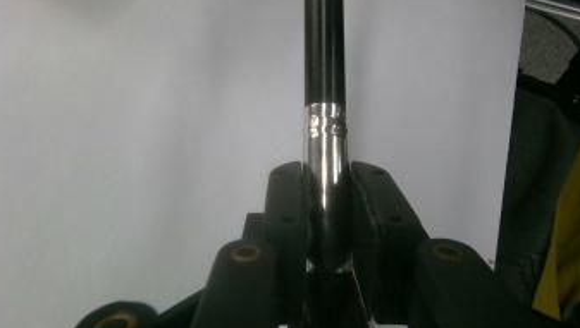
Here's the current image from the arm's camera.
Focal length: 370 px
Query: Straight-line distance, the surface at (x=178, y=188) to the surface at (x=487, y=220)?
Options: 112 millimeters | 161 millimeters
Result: 161 millimeters
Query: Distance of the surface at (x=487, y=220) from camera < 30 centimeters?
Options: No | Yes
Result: Yes
